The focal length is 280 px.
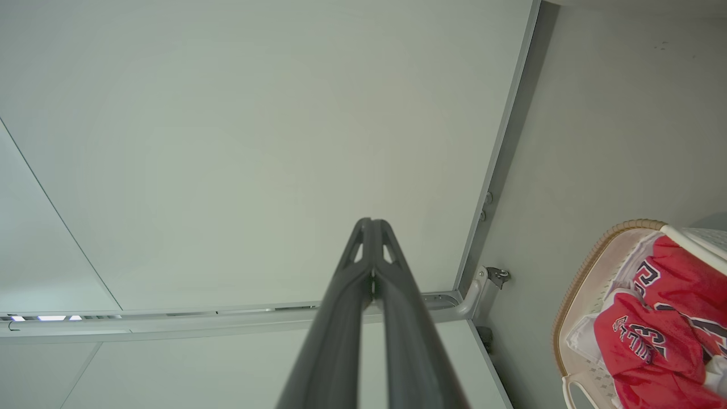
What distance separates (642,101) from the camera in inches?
16.93

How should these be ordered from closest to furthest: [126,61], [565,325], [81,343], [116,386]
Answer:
[565,325], [126,61], [116,386], [81,343]

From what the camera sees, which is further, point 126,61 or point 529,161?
point 529,161

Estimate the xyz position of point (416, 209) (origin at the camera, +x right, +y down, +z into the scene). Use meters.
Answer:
(0.156, 0.015, 0.816)

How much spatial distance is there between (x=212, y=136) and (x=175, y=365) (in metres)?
0.632

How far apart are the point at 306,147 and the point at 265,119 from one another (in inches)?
4.43

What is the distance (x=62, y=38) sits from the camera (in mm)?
514

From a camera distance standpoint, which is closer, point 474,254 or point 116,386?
point 116,386

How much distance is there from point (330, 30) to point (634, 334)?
2.214ft

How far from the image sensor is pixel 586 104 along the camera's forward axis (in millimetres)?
534

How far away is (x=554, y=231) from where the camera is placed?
2.076ft

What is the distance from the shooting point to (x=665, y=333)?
0.272 meters

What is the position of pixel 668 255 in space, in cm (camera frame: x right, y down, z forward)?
(32.7, 5.5, 28.3)

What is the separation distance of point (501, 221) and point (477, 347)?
38.2 centimetres

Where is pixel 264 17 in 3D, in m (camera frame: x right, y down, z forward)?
(-0.194, -0.370, 0.542)

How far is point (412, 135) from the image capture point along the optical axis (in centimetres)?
69.7

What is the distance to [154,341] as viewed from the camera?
80.1cm

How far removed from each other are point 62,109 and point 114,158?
13.7 centimetres

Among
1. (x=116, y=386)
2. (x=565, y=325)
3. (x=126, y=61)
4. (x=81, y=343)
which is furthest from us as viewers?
(x=81, y=343)

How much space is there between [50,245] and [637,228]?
125.4 centimetres

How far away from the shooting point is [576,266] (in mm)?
575

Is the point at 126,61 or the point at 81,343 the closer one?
the point at 126,61

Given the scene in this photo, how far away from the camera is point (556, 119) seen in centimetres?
60.9
